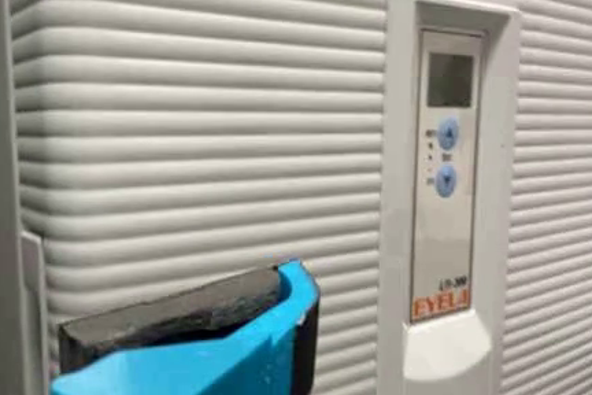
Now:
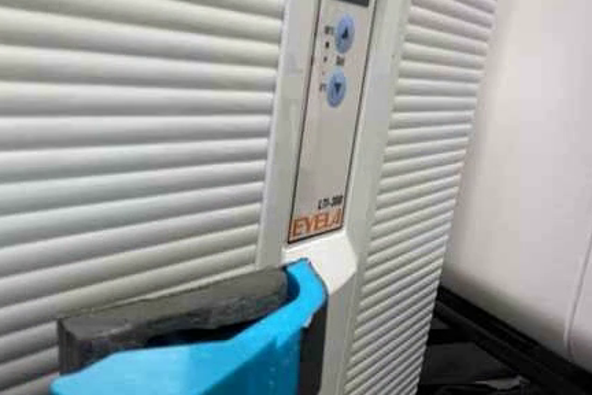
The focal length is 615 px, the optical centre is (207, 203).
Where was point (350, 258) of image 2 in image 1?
[482, 336]
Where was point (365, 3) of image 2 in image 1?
[467, 104]
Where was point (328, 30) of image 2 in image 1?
[430, 134]
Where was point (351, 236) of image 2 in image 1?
[481, 315]
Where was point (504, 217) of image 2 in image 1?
out of view
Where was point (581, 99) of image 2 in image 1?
out of view
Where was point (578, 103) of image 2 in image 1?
out of view
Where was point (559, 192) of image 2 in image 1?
out of view
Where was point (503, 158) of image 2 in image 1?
out of view
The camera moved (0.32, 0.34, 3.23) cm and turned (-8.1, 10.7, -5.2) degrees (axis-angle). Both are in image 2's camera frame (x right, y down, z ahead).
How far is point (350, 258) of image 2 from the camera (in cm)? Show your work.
In image 1: (482, 336)
Lens distortion: small
Without the rotation = (482, 336) rotated by (8.1, -10.7, 5.2) degrees = (341, 259)
Parallax in x = 341 - 350 = -9 px, too small to triangulate
Estimated depth: about 25.1 cm
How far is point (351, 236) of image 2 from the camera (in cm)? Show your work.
In image 1: (481, 315)
Lens distortion: small
Without the rotation = (481, 315) rotated by (8.1, -10.7, 5.2) degrees = (343, 240)
Parallax in x = 343 - 351 = -8 px, too small to triangulate
Estimated depth: about 25.0 cm
